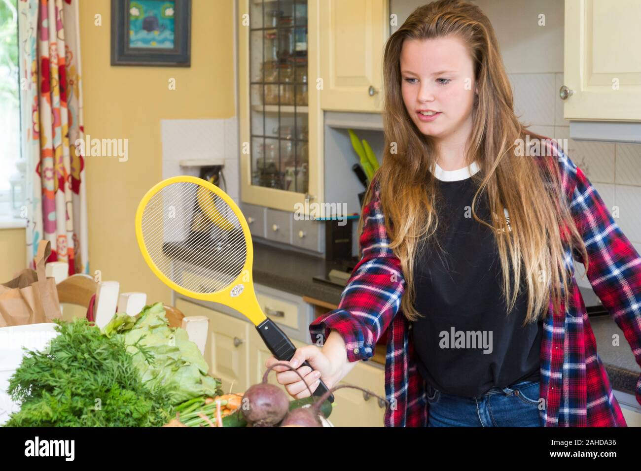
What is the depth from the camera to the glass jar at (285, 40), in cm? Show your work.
Edge pixels: (284, 15), (284, 60)
Actual size across the line of sight ≈ 17.5 cm
Size in the image = 60 - 15 = 45 px
Focal length ≈ 750 px
Depth = focal length × actual size / size in the image = 750 × 17.5 / 45 = 291.7 cm
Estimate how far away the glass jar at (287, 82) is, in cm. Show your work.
Edge pixels: (286, 64), (287, 104)
Actual size across the line of sight ≈ 16.2 cm
Size in the image = √((287 - 286)² + (104 - 64)²) = 40 px
Depth = focal length × actual size / size in the image = 750 × 16.2 / 40 = 303.8 cm
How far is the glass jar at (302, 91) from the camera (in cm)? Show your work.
Edge pixels: (302, 75), (302, 105)
Actual size across the line of sight ≈ 11.7 cm
Size in the image = 105 - 75 = 30 px
Depth = focal length × actual size / size in the image = 750 × 11.7 / 30 = 292.5 cm
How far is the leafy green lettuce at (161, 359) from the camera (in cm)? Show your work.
Edge pixels: (118, 313), (186, 401)
Actual size across the line of sight ≈ 16.1 cm
Size in the image = √((186 - 118)² + (401 - 313)²) = 111 px
Depth = focal length × actual size / size in the image = 750 × 16.1 / 111 = 108.8 cm
